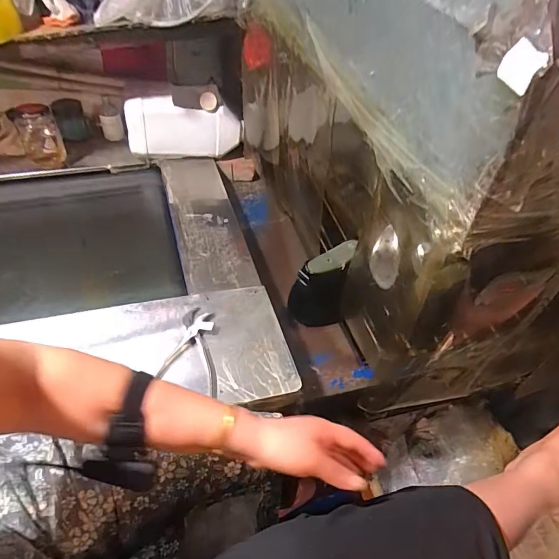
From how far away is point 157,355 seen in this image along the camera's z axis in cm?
60.3

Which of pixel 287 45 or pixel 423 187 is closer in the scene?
pixel 423 187

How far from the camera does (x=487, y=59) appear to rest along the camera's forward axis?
1.126ft

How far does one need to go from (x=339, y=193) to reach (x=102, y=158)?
685 millimetres

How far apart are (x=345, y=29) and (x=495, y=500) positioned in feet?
1.98

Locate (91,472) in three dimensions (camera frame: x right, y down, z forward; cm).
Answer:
(-18.2, 18.8, 35.5)

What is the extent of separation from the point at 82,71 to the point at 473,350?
3.418 ft

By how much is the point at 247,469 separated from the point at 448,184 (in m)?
0.39

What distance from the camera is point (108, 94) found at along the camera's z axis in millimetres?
1076

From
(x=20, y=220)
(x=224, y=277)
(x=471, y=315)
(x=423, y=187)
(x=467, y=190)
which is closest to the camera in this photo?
(x=467, y=190)

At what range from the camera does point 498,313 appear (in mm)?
584

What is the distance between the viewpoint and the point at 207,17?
0.86m

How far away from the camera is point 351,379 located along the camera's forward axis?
672 millimetres

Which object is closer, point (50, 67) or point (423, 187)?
point (423, 187)

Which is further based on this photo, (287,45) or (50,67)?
(50,67)

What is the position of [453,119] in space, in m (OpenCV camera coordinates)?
(0.158, -0.139, 0.402)

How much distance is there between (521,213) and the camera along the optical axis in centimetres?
38.9

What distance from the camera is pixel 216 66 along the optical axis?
3.801ft

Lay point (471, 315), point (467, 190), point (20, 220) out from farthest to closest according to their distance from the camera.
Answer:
point (20, 220) → point (471, 315) → point (467, 190)

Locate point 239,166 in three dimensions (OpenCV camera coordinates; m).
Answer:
(-0.105, -0.270, 1.079)

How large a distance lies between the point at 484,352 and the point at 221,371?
455 mm

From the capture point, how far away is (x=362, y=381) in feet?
2.21

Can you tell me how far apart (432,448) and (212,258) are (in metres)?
0.73
